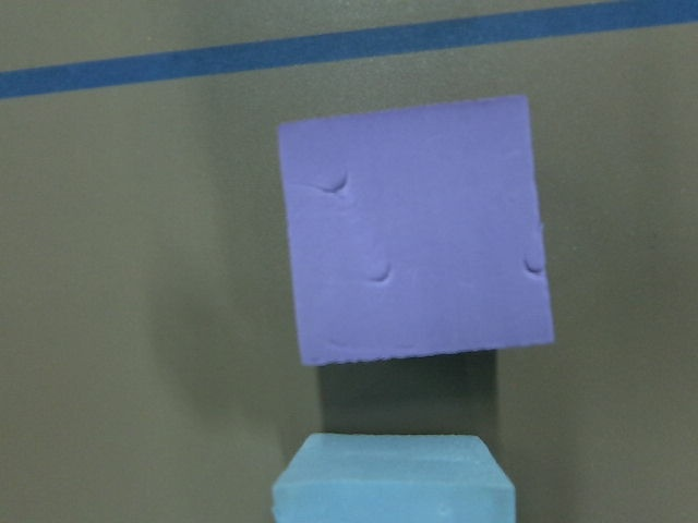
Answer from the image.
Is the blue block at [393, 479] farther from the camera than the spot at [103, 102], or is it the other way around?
spot at [103, 102]

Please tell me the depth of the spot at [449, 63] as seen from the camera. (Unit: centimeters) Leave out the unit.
18.0

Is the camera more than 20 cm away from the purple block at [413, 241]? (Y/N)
N

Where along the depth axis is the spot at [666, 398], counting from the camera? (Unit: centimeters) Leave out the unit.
17.6

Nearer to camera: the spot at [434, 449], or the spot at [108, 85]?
spot at [434, 449]

